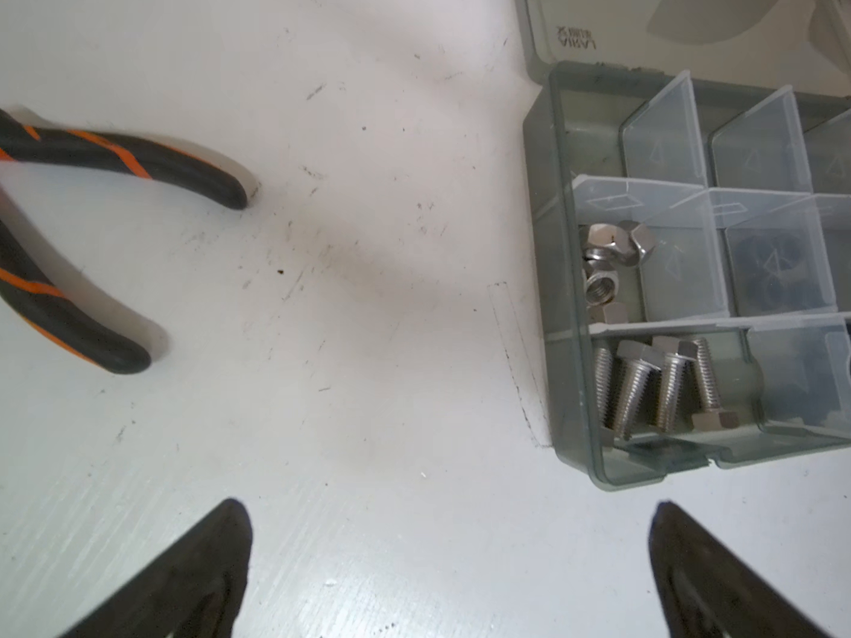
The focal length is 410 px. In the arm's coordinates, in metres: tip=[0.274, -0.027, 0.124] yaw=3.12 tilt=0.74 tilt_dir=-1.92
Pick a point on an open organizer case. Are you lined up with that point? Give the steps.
Open organizer case: pixel (553, 199)
Going straight down, the gripper lands at: (387, 456)
Offset right in the image ~ 0.076 m
Offset up in the image ~ 0.121 m
Image right, in the arm's axes = (cos(yaw), sin(yaw)) = (cos(3.12), sin(3.12)) = (-1.000, 0.022)
Image up, in the arm's axes = (-sin(yaw), cos(yaw)) = (-0.022, -1.000)
Move = offset right * image right + offset up * image up = 0.076 * (-1.000, 0.022) + 0.121 * (-0.022, -1.000) = (-0.079, -0.119) m
New position = tip + move = (0.274, -0.027) + (-0.079, -0.119) = (0.195, -0.146) m
Length of the move = sqrt((-0.079)**2 + (-0.119)**2) = 0.143 m
Lined up (within 0.02 m)? 0.143 >= 0.02, so no
